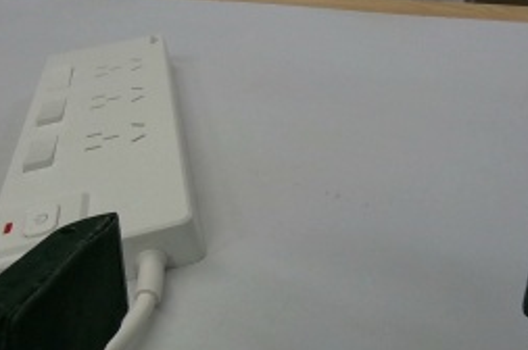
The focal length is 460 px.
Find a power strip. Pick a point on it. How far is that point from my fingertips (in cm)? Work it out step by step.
Where the fingertips would meet: pixel (319, 228), depth ≈ 11.2 cm
Power strip: pixel (97, 148), depth ≈ 22.8 cm
Forward = object depth - fingertip depth = 22.8 - 11.2 = 11.6 cm
Right of the fingertips ≈ -10.2 cm
Down from the fingertips ≈ -3.3 cm
Distance = √(forward² + right² + down²) = √(11.6² + (-10.2)² + (-3.3)²) = 15.8 cm
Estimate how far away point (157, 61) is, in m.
0.300
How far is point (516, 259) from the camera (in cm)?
17.9
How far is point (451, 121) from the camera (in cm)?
25.6
